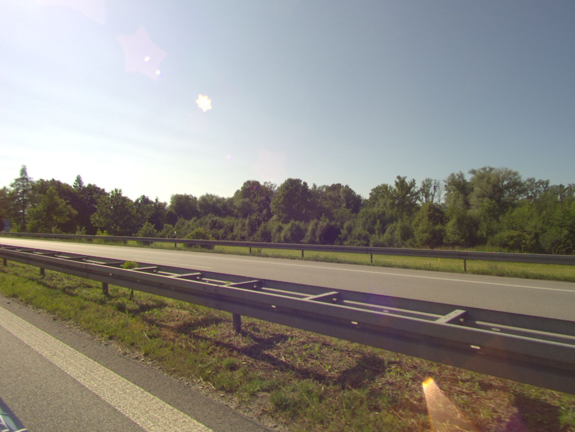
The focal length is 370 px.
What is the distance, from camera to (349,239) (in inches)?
2068

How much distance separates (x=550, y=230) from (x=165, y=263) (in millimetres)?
35306

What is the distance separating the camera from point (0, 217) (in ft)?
243

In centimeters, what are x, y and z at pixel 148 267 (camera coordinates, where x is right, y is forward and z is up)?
(-514, 1339, -185)

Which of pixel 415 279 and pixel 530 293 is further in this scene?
pixel 415 279

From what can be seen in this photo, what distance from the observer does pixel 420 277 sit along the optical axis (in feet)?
38.4

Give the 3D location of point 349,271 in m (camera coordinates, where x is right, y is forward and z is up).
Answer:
(2.30, 13.56, -1.99)

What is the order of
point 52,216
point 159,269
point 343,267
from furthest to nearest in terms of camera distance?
point 52,216 > point 343,267 > point 159,269

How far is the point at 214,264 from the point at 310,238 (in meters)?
42.7

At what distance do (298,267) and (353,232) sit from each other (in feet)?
135

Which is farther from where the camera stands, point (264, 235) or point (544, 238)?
point (264, 235)

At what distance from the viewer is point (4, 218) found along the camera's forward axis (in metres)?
74.5

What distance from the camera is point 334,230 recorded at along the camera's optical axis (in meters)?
55.4

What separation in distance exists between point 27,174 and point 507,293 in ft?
251

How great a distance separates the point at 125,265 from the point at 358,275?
355 inches

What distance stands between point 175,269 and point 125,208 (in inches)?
1361

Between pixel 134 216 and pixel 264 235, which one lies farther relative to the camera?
pixel 264 235

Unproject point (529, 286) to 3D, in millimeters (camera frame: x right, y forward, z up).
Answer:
(6487, 9967, -1854)

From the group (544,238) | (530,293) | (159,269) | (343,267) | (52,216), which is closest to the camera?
(530,293)

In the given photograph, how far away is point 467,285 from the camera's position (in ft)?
32.5

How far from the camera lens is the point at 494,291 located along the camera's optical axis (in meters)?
9.09

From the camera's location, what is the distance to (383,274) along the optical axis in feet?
41.0

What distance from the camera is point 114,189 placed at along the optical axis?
4251 centimetres
